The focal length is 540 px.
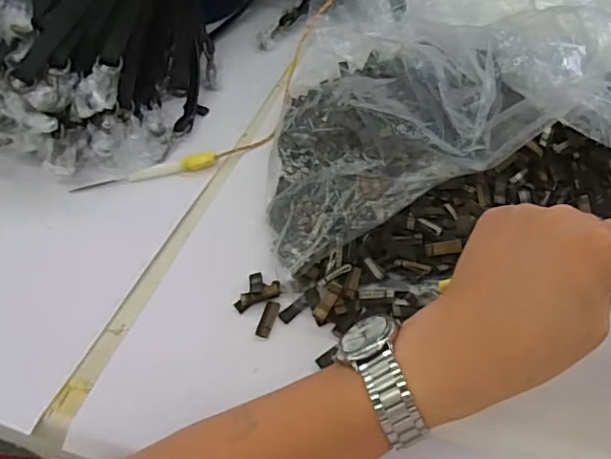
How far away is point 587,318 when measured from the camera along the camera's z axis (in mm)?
263

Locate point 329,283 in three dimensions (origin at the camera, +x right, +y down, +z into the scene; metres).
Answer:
(0.019, 0.040, 0.414)

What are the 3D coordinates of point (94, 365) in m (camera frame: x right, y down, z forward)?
(-0.148, 0.096, 0.422)

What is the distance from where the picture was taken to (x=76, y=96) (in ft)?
1.629

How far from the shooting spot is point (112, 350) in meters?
0.427

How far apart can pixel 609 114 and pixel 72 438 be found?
451mm

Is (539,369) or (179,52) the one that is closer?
(539,369)

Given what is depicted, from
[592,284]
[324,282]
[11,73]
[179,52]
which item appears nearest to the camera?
[592,284]

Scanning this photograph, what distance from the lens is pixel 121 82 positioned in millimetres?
512

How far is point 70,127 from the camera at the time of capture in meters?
0.513

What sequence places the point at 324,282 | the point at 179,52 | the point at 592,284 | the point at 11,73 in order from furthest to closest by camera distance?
the point at 179,52
the point at 11,73
the point at 324,282
the point at 592,284

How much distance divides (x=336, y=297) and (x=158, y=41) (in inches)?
12.55

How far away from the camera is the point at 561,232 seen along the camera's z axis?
0.885ft

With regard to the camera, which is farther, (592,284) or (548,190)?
(548,190)

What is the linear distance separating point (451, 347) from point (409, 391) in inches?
1.24

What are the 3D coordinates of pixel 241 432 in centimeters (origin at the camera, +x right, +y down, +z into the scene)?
(-3.2, 10.8, 30.8)

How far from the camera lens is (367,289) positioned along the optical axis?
417mm

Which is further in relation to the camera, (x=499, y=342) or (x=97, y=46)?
(x=97, y=46)

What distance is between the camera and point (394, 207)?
1.407 feet

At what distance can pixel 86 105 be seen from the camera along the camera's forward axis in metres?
0.499

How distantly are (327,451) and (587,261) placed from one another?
6.54 inches

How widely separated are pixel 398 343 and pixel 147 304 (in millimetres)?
225

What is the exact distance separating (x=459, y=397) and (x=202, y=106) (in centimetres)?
40.2
